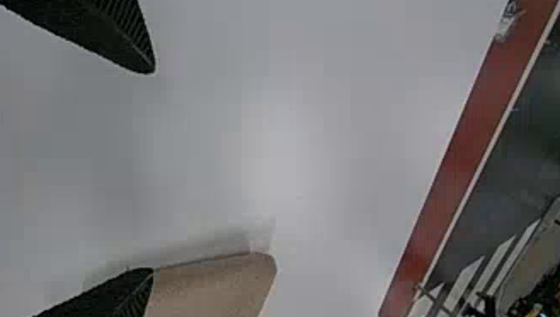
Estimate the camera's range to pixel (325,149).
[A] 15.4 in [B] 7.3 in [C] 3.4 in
[A] 15.4 in

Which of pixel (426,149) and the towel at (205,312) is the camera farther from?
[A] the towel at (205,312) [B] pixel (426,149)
[B] pixel (426,149)

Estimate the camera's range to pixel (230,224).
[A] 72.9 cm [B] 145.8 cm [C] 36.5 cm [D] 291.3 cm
[C] 36.5 cm

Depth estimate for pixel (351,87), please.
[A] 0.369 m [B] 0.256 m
[A] 0.369 m

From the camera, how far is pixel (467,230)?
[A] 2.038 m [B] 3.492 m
[B] 3.492 m

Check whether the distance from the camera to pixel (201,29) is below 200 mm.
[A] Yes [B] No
[B] No

